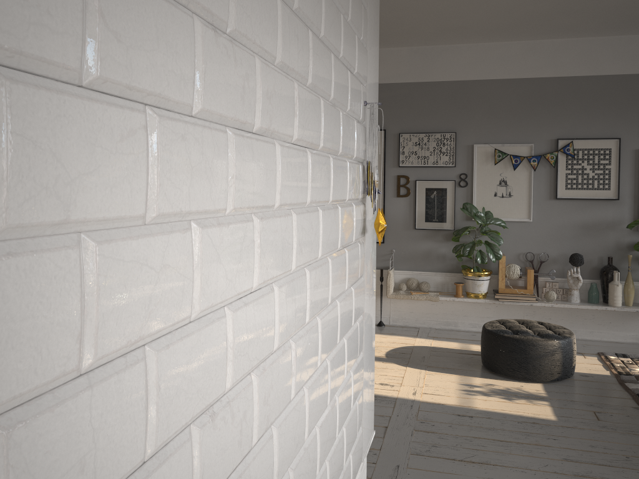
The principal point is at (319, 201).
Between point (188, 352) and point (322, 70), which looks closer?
point (188, 352)

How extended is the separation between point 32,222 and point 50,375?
12 centimetres

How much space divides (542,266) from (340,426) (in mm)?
4739

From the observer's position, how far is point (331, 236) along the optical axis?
1.29 m

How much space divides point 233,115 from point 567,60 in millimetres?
5596

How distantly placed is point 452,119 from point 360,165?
4.40m

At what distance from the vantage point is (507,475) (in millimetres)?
2853

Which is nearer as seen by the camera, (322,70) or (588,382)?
(322,70)

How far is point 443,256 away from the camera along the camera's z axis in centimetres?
586

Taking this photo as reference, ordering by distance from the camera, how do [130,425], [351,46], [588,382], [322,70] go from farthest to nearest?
[588,382] → [351,46] → [322,70] → [130,425]

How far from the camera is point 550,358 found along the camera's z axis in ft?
13.7

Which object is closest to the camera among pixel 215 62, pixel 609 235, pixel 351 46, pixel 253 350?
pixel 215 62

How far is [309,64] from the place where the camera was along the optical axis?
110cm

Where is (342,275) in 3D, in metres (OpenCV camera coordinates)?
(0.06, 0.19, 1.42)

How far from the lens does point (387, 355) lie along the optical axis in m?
4.89

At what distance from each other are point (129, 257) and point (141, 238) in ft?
0.09

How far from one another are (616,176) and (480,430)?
3243mm

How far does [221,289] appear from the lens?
0.71 m

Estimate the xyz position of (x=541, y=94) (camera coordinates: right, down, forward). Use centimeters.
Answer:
(224, -109, 559)

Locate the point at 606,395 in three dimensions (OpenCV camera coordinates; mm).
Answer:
(2075, 1401, 3986)

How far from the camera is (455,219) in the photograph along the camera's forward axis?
5.83 meters

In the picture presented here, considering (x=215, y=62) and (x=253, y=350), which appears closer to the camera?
(x=215, y=62)

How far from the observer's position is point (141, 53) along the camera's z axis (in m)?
0.52
